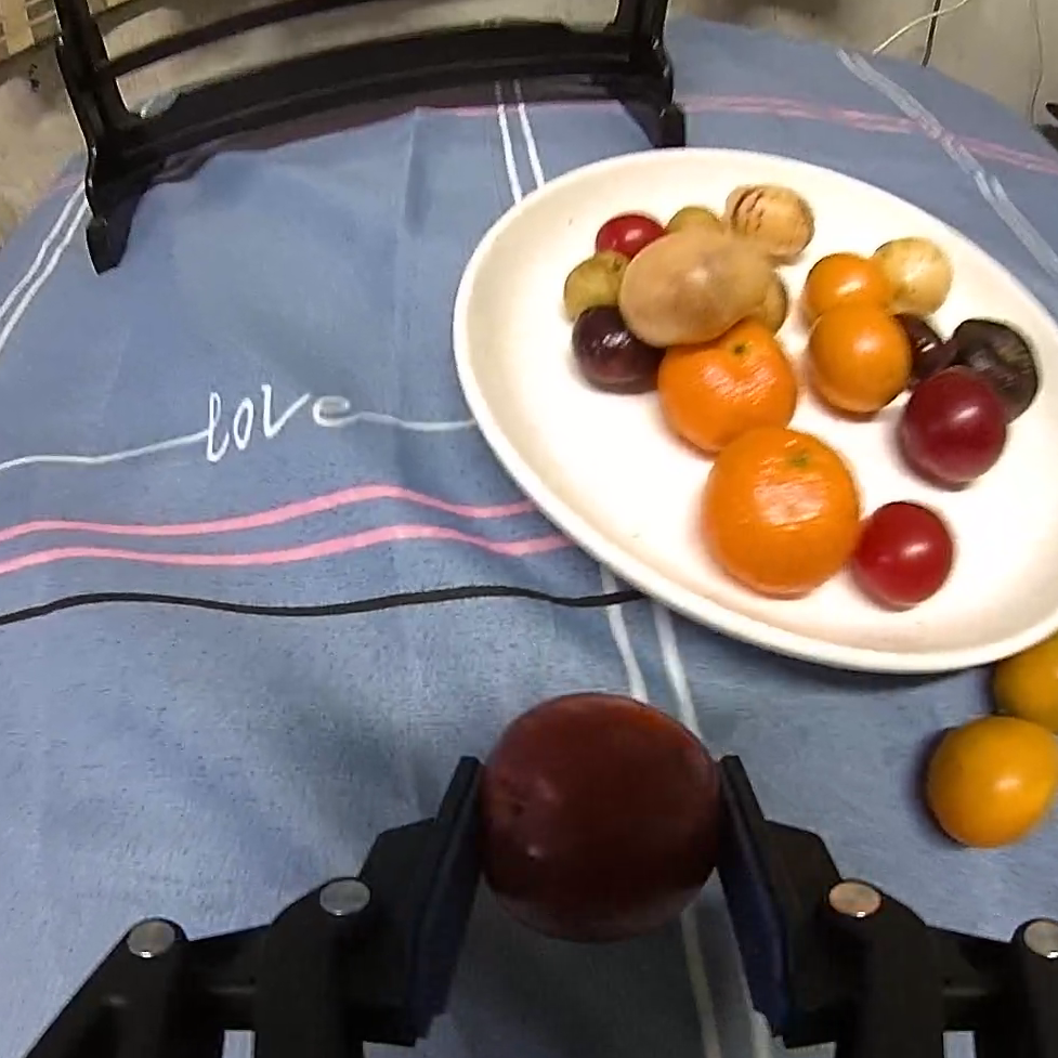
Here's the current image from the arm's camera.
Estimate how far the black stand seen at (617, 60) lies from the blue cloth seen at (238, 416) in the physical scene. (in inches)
13
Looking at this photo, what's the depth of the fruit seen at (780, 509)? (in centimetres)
16
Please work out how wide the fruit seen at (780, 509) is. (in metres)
0.04
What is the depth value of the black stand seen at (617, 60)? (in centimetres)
32
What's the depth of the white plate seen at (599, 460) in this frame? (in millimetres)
204
